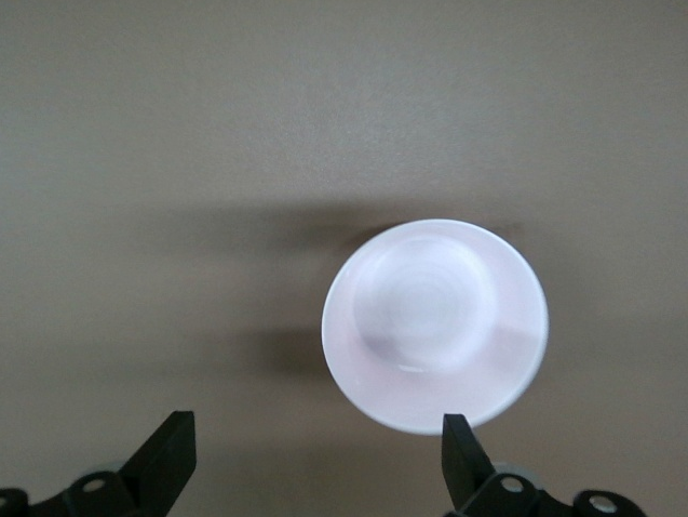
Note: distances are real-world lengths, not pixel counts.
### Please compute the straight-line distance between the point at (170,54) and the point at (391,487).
approx. 32.6 cm

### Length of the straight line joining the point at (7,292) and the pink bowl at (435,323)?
approx. 29.1 cm

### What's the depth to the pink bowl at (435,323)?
approx. 27.6 cm

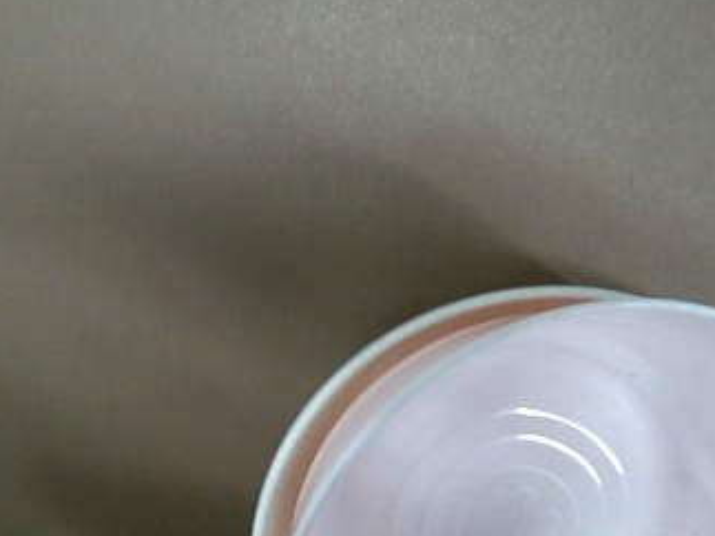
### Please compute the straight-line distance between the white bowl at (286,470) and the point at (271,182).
approx. 6.7 cm

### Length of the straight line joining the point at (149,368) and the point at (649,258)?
approx. 12.6 cm

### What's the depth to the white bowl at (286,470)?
approx. 18.8 cm

